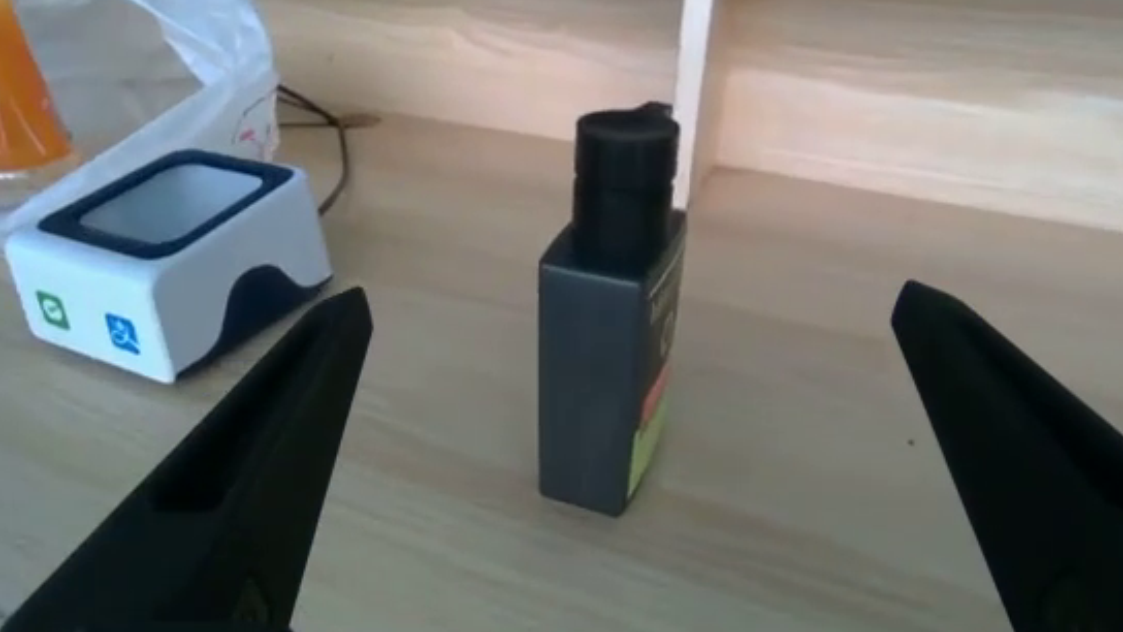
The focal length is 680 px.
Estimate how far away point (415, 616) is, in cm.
22.9
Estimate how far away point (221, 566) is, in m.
0.071
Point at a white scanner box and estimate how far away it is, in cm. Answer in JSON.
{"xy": [162, 269], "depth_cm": 29.2}
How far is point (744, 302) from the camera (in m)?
0.393
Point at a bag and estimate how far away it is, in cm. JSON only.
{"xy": [147, 38], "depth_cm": 57.1}
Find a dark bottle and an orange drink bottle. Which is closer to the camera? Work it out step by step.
Dark bottle: pixel (612, 263), depth ≈ 20.5 cm
Orange drink bottle: pixel (9, 131), depth ≈ 48.7 cm
Depths: 20.5 < 48.7
Closer: dark bottle
